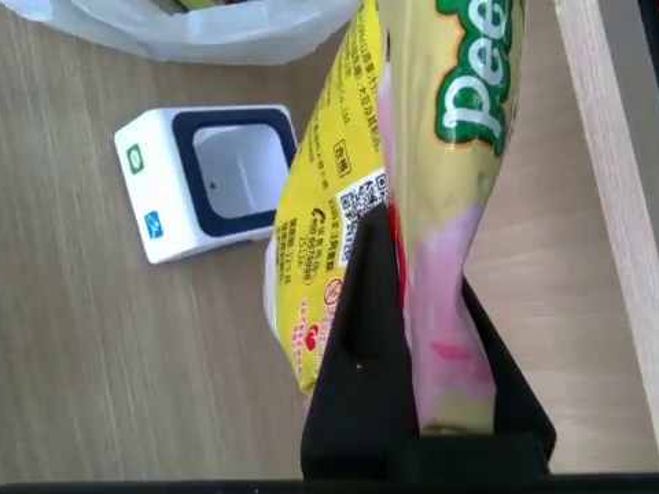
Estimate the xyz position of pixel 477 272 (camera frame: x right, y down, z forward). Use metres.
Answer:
(0.183, 0.031, 0.542)

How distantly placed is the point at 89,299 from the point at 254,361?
0.132 m

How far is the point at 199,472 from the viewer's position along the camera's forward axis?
0.326 meters

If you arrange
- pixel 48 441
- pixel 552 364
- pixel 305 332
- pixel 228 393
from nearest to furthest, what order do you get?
pixel 305 332 < pixel 48 441 < pixel 228 393 < pixel 552 364

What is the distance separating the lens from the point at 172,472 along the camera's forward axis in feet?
1.032

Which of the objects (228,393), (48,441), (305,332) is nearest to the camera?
(305,332)

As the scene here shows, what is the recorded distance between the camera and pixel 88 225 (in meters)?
0.305

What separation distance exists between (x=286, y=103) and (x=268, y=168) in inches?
5.06

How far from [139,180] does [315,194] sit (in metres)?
0.216

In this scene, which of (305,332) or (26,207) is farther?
(26,207)

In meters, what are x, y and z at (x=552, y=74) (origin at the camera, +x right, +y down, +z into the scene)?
(0.228, -0.176, 0.440)

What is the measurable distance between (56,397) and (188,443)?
0.094 metres

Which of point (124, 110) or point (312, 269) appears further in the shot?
point (124, 110)

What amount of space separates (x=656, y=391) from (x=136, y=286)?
0.356 m

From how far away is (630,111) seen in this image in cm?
28.7

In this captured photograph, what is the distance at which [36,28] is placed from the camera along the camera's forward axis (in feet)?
0.994

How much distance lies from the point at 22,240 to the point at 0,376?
0.080 meters

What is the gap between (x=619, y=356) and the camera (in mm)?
428

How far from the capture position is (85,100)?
0.315 metres

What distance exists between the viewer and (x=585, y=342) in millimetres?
452

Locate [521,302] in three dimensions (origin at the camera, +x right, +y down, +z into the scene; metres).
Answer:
(0.222, 0.064, 0.502)

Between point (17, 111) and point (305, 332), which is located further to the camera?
point (17, 111)

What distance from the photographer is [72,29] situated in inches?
12.01
